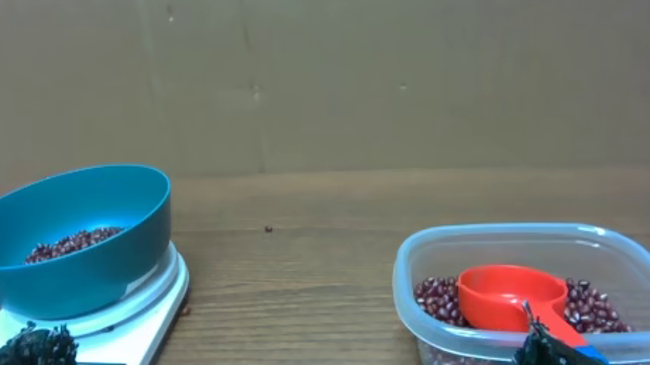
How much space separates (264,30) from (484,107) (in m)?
0.289

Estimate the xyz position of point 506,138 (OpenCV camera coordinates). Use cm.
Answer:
(22.8, -5.5, 59.1)

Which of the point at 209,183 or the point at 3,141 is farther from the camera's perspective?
the point at 3,141

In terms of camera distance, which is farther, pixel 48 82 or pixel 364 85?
pixel 48 82

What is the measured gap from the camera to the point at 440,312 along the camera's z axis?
1.007 ft

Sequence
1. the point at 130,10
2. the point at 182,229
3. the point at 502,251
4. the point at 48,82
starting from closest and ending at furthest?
the point at 502,251, the point at 182,229, the point at 130,10, the point at 48,82

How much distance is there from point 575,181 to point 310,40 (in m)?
0.359

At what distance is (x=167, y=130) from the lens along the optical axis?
2.099ft

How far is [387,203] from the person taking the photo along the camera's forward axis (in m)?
0.538

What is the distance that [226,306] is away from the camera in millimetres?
390

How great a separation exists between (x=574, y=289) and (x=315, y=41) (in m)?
0.394

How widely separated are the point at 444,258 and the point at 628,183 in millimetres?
327

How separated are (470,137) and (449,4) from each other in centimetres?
16.4

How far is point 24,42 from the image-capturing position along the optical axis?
0.610 m

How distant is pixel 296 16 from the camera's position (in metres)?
0.559

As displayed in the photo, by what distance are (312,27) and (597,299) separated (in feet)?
1.362

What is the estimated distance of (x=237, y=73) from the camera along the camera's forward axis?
1.957ft

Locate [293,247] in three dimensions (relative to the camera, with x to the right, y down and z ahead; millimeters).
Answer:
(-32, 66, 467)

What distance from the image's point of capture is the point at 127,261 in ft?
1.063

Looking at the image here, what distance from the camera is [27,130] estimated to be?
0.667 meters

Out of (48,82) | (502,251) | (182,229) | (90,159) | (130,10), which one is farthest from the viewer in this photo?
(90,159)

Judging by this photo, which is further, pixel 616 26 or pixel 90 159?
pixel 90 159

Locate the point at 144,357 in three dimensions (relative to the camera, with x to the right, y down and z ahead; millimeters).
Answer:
(-129, 125, 316)
